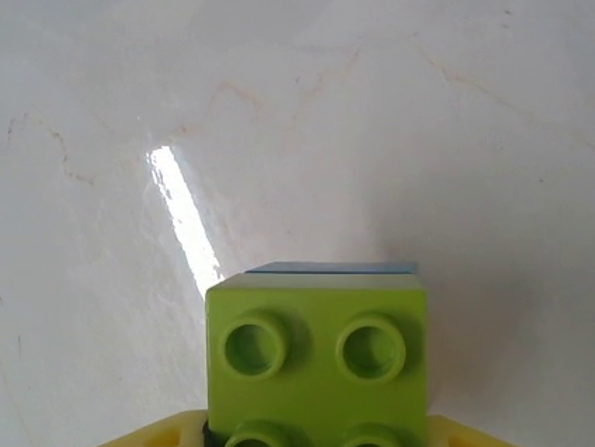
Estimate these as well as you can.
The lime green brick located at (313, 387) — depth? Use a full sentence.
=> The distance between the camera and the lime green brick located at (313, 387) comes out to 2.9 in.
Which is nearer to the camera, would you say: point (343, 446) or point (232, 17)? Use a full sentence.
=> In the depth comparison of point (343, 446) and point (232, 17), the closer one is point (343, 446).
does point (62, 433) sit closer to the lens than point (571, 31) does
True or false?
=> false
